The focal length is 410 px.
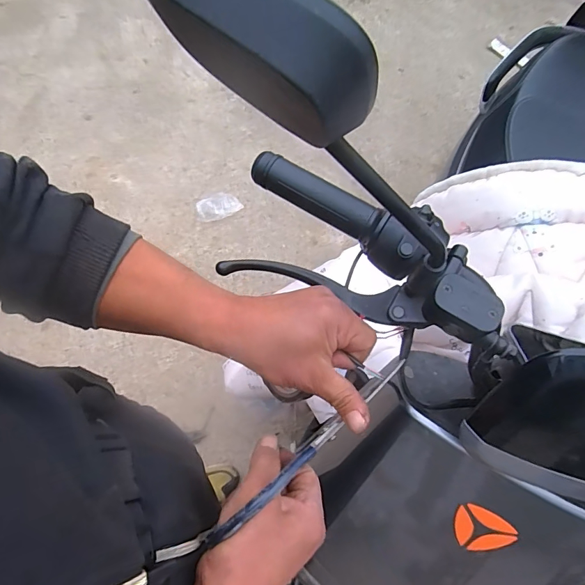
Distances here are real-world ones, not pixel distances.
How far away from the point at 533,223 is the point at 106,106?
5.683 ft

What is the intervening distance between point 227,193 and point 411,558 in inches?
49.82

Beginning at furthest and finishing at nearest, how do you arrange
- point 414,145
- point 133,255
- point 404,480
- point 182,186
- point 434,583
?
point 414,145 → point 182,186 → point 404,480 → point 434,583 → point 133,255

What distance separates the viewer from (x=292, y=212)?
1.562 m

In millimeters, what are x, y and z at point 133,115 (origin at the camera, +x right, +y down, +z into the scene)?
(-672, -748, 1740)

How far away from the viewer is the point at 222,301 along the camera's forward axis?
317 millimetres

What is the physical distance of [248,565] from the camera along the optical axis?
0.275m

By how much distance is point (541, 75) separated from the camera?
89.0 centimetres

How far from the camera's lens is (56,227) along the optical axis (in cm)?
29.0

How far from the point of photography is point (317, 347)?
0.312 m

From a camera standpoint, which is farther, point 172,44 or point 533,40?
point 172,44

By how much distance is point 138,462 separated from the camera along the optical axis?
1.059 feet

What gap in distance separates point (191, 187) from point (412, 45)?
1351mm

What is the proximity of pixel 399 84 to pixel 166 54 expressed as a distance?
1.075m

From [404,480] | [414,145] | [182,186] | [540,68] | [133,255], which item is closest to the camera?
[133,255]

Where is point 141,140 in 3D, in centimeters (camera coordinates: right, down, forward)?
(-62.4, -62.7, 170.0)

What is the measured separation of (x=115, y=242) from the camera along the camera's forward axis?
309 millimetres

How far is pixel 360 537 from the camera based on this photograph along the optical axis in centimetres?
85.6

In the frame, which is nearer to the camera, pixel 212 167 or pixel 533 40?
pixel 533 40

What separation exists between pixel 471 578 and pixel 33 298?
788mm

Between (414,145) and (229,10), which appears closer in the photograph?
(229,10)

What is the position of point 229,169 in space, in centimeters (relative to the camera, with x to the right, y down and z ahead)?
(-25.2, -49.1, 164.9)

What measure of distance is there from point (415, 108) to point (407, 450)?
157.6 centimetres
